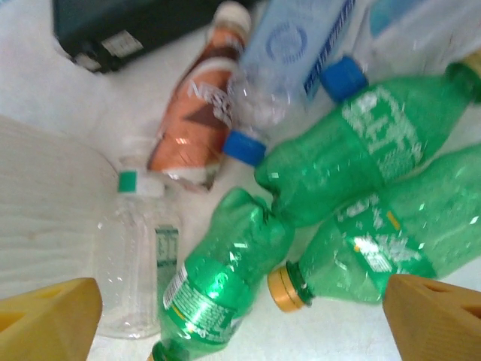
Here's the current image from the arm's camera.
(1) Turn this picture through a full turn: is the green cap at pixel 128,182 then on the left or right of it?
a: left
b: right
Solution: a
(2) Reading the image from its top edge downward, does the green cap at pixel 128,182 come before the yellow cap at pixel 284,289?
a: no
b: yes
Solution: b
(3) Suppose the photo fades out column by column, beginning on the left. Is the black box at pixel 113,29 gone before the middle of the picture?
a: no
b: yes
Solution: b
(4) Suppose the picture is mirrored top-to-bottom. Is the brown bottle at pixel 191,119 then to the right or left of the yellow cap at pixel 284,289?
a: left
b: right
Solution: a
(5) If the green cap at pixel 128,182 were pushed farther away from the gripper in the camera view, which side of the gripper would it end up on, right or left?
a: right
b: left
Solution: b
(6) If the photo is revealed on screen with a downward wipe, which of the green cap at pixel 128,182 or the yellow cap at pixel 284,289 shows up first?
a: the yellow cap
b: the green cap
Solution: b
